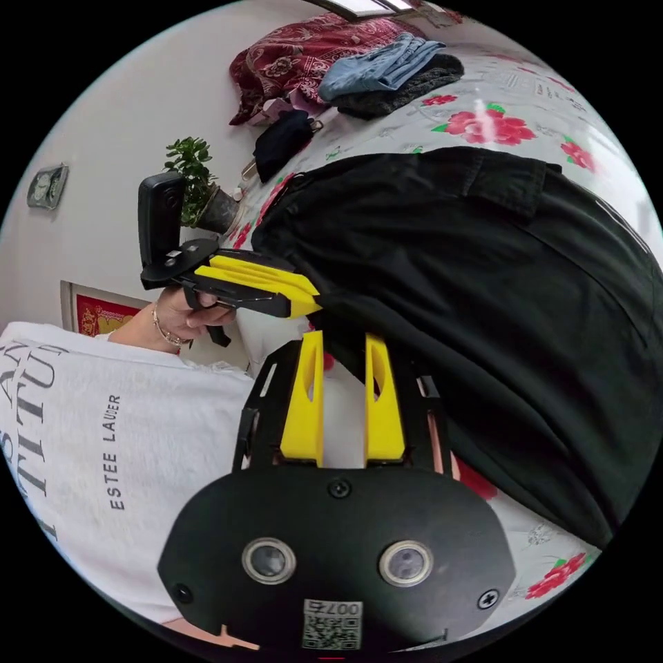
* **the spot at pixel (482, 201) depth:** 13.0 cm
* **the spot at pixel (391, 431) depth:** 6.4 cm
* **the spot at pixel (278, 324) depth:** 33.7 cm
